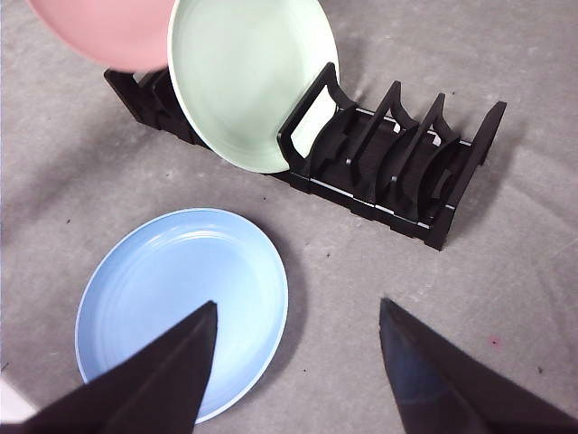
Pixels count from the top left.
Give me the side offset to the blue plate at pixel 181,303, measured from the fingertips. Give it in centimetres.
Left by 11.0 cm.
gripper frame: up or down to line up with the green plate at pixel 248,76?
Up.
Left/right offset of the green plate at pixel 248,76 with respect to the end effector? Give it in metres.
Left by 0.047 m.
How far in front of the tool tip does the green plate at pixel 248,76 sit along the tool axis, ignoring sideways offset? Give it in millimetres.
Around 323 mm.
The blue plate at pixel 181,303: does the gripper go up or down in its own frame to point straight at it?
Down.
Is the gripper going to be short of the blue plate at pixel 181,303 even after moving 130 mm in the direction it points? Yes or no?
Yes.
